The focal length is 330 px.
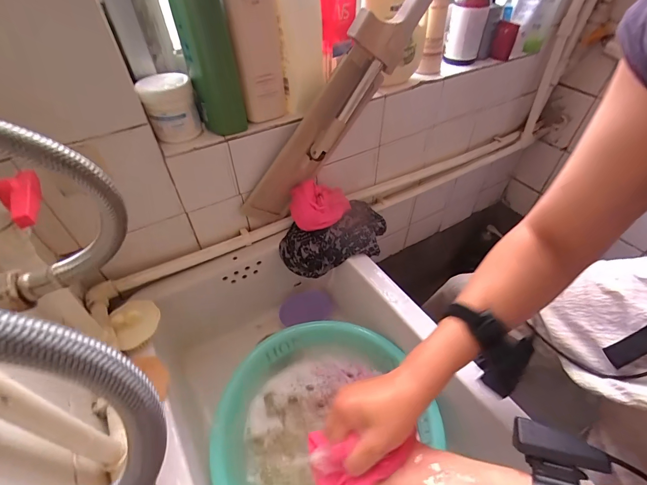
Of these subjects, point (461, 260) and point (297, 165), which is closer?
point (297, 165)

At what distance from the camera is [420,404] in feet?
1.113

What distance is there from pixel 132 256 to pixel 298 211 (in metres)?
0.282

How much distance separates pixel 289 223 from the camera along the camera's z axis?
641 millimetres

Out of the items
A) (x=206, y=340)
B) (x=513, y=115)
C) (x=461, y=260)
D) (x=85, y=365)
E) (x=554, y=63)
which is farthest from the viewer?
(x=461, y=260)

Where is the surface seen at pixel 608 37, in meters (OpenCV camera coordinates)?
(0.615, -0.442, 0.706)

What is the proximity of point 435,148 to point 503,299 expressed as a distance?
49.4cm

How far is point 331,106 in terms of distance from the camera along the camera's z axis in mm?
515

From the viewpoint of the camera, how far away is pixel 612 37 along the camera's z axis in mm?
698

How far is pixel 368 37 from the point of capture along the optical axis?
45.3 centimetres

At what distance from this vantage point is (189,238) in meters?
0.563

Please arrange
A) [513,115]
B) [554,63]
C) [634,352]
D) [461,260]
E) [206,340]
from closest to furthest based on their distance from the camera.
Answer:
[634,352] → [206,340] → [554,63] → [513,115] → [461,260]

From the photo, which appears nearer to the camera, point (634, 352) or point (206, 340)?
point (634, 352)

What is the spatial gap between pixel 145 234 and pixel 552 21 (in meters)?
0.901

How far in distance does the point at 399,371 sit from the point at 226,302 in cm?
37.4

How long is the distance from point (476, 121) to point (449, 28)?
8.75 inches

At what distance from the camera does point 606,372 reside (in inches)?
18.57

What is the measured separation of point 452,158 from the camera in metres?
0.802

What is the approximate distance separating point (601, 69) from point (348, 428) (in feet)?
3.188

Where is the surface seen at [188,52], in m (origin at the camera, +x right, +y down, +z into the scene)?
(-0.172, -0.242, 0.417)

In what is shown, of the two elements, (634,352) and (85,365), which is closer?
(85,365)

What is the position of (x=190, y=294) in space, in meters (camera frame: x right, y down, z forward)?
(-0.229, 0.089, 0.564)

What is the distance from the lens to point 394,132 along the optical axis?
2.178 feet
